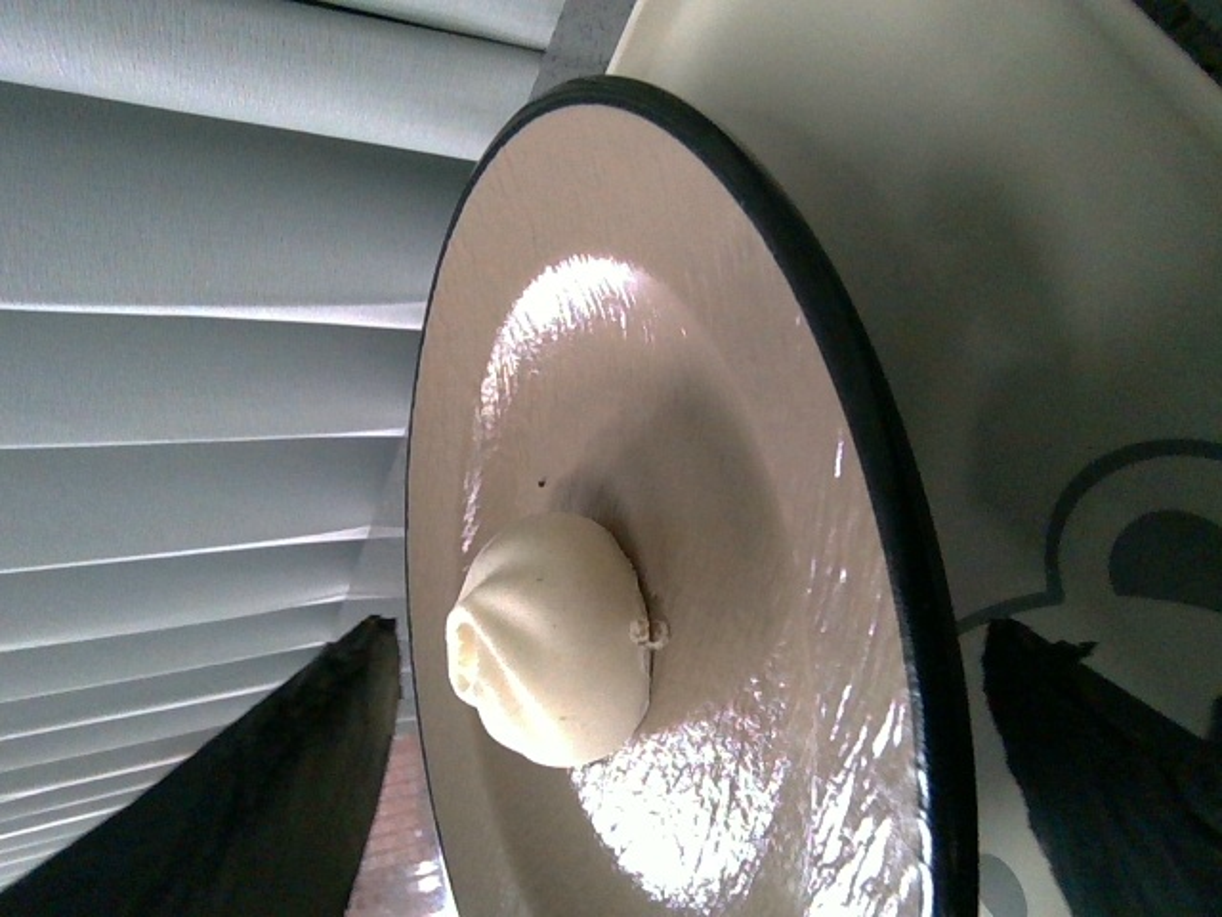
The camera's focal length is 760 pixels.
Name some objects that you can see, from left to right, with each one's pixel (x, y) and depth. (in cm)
white window blind: [222, 222]; 31.7 cm
beige plate: [631, 327]; 15.5 cm

